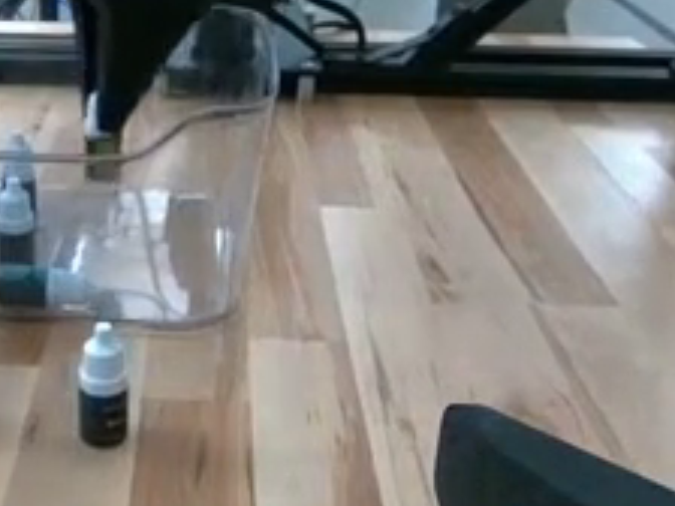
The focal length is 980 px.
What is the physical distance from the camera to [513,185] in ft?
2.030

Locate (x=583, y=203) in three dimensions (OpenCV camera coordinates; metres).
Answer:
(0.135, -0.028, 0.605)

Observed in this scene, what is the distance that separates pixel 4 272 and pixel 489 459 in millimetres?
356

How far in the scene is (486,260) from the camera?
1.732ft

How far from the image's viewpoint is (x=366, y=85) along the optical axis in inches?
29.64

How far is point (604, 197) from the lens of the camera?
0.617m

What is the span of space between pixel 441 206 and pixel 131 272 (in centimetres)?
22.1

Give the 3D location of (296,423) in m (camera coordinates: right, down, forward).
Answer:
(-0.017, 0.066, 0.383)

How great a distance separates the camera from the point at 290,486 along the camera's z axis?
349 mm

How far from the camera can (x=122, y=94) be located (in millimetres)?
447

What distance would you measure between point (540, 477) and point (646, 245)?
0.492 meters

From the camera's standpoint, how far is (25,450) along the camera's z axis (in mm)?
345

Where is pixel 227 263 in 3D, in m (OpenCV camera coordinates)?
(-0.049, 0.005, 0.427)

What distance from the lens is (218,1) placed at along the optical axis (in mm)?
383

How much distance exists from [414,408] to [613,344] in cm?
11.1

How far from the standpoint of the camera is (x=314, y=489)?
13.76 inches

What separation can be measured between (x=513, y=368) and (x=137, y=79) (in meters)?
0.210
